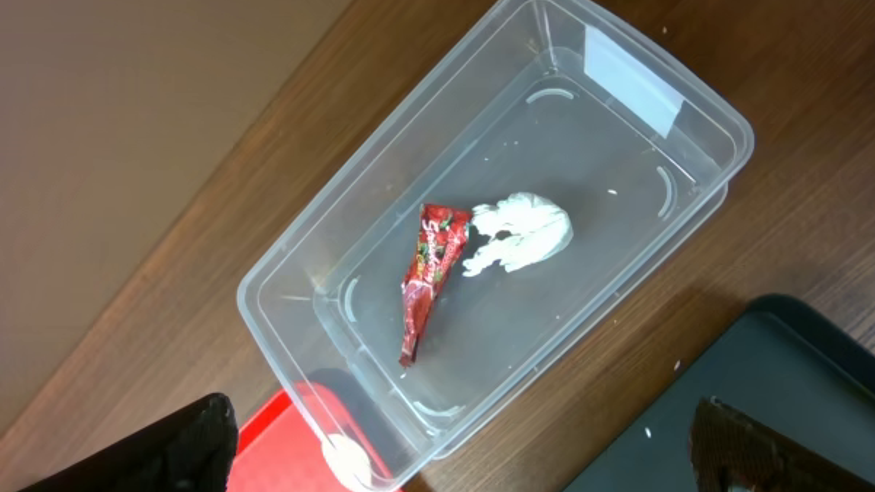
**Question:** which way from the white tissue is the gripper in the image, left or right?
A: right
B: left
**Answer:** B

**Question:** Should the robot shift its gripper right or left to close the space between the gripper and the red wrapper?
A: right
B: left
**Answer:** B

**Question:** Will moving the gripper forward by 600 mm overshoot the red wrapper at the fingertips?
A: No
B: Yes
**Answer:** B

